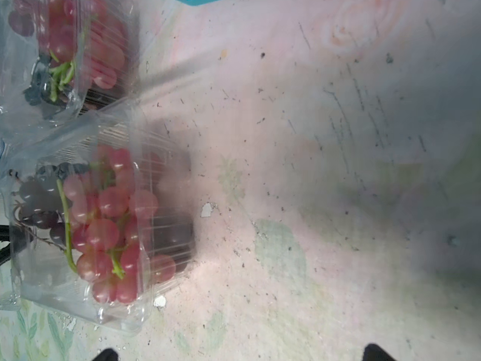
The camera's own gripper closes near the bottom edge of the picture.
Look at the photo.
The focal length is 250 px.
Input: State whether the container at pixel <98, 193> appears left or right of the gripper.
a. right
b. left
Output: b. left
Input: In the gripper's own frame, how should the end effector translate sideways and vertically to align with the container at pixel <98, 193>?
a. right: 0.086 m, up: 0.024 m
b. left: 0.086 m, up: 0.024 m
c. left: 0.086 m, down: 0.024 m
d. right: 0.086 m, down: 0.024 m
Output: b. left: 0.086 m, up: 0.024 m
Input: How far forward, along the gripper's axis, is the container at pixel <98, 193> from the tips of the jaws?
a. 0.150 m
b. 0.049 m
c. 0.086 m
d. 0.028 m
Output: c. 0.086 m
